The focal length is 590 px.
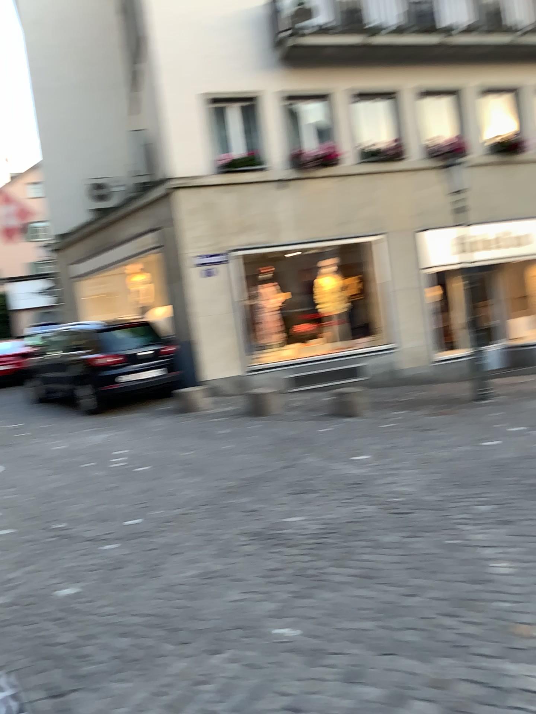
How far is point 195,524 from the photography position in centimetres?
434

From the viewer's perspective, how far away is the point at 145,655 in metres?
2.67

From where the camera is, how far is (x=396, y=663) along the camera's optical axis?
2.42 m

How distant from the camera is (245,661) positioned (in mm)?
2551

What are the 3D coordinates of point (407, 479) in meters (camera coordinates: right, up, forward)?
(1.18, -1.10, 4.99)

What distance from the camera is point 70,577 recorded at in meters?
3.65

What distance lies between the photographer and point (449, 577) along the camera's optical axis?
3.17m

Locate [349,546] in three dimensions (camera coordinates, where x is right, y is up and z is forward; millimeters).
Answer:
(514, -1235, 3705)

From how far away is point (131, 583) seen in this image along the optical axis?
11.4 feet

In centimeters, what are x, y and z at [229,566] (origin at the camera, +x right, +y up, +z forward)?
(-23, -130, 356)

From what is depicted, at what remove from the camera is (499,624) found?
8.71 feet

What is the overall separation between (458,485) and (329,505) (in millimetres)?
1060

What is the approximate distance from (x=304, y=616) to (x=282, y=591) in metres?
0.31

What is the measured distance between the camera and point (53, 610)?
3227mm
